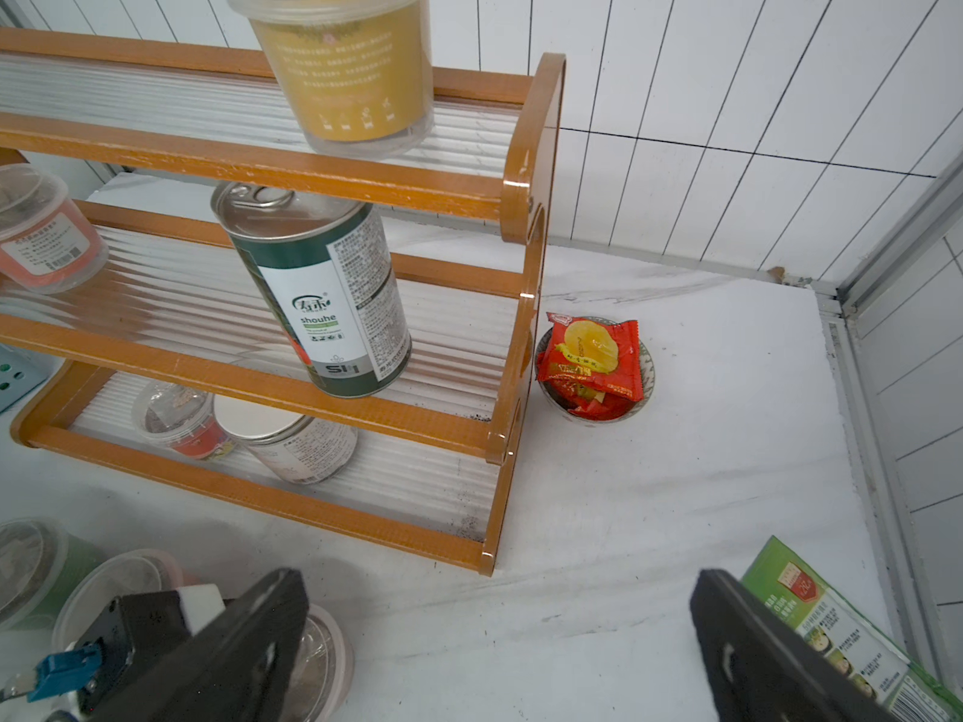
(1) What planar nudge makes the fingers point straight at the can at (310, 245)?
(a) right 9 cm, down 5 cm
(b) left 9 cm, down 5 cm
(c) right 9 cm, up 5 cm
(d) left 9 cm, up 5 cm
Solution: d
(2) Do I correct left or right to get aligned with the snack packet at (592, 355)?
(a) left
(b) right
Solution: b
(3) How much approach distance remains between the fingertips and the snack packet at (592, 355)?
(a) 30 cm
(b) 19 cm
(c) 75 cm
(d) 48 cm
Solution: a
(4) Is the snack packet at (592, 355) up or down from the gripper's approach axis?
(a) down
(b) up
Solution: a
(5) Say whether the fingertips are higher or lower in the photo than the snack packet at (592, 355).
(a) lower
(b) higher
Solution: a
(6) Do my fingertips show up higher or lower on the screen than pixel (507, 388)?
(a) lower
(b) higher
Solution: a
